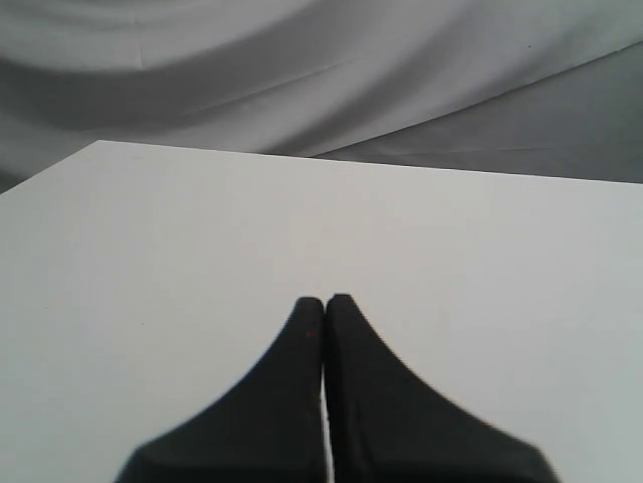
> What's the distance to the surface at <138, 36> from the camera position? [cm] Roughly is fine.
117 cm
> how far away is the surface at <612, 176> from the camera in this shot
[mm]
1221 mm
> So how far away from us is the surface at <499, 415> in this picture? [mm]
346 mm
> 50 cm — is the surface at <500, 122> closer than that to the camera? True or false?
false
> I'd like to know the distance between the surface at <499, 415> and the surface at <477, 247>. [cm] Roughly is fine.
22 cm
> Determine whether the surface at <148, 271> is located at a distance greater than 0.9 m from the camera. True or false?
false
